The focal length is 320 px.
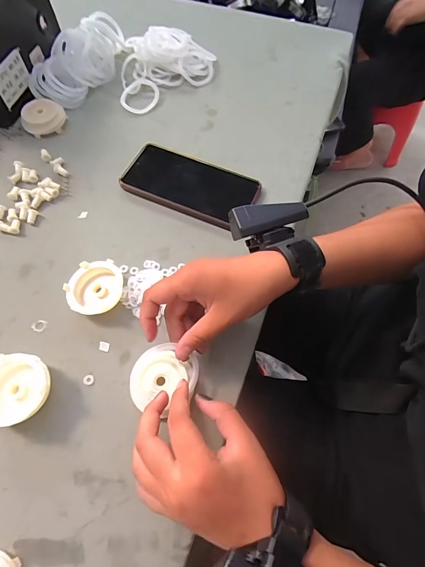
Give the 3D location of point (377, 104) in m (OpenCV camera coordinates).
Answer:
(0.549, -0.592, 1.045)

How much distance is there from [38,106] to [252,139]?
300mm

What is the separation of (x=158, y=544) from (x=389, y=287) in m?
0.318

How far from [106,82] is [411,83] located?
0.981 meters

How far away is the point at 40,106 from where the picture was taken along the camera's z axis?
0.436 m

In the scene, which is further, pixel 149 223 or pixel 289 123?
pixel 289 123

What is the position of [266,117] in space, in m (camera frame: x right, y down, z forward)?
(0.080, -0.245, 0.467)

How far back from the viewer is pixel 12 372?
28.0 centimetres

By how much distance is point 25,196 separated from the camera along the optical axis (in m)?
0.387

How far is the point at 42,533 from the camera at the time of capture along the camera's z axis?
251 millimetres

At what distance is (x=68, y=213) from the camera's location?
1.268 feet

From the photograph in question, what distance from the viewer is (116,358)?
0.313 m

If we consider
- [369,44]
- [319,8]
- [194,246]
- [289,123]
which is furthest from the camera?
[369,44]

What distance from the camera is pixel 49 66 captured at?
455 millimetres

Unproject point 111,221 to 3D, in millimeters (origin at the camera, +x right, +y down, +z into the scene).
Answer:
(-124, -75, 385)

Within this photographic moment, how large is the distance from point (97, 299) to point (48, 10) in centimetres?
46.5

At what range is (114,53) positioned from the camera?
50.0 cm

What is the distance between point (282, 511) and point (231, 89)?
1.742 ft

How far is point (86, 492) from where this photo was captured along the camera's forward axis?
264mm

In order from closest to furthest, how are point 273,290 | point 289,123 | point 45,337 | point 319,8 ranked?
point 273,290
point 45,337
point 289,123
point 319,8

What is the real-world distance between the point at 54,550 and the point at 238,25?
736mm

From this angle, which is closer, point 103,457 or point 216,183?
point 103,457
